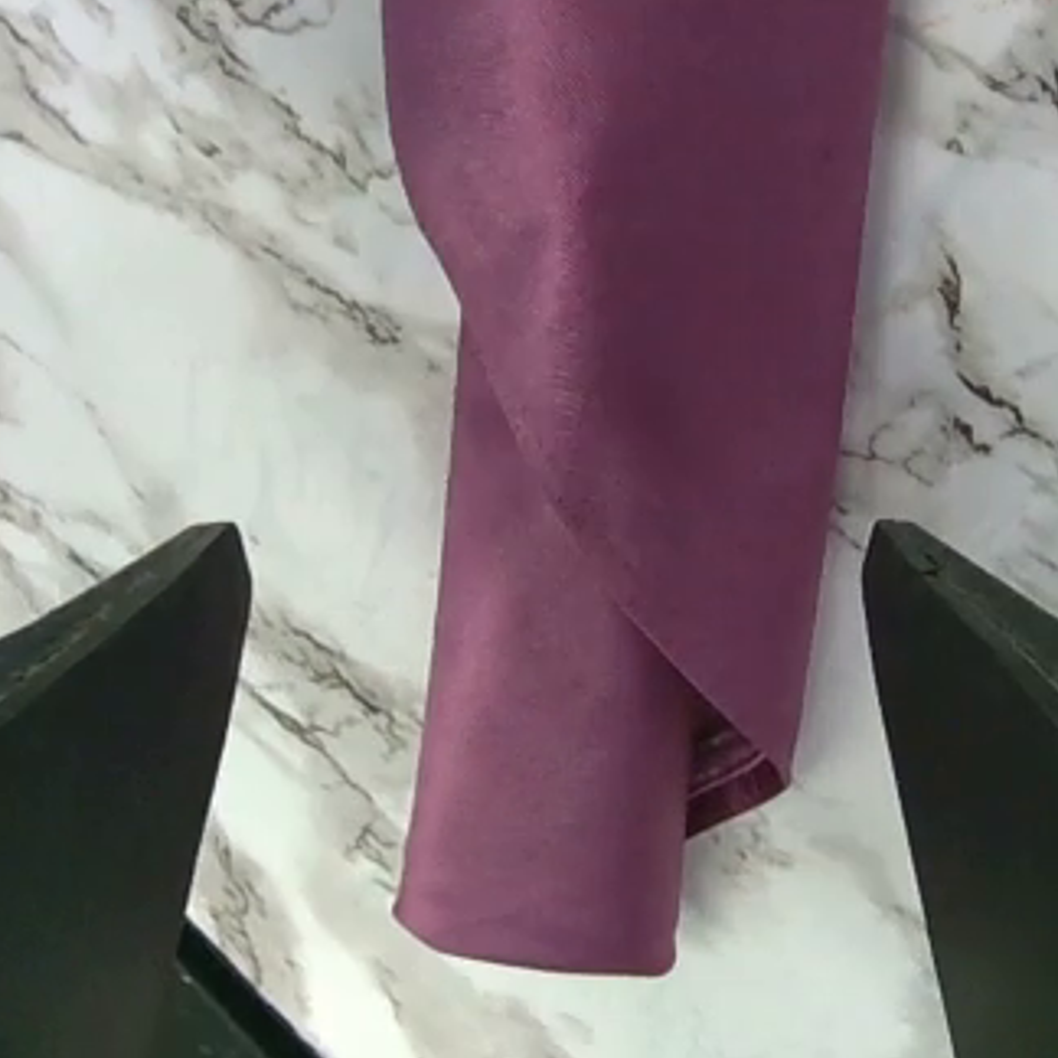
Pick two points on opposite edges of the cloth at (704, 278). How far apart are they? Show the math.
Physical size ≈ 5.6 cm
Opposite edges: (435, 250), (854, 295)
Apparent size = √((854 - 435)² + (295 - 250)²) = 421 px
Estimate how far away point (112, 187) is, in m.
0.24
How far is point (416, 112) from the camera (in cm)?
17.0
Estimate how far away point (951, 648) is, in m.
0.11
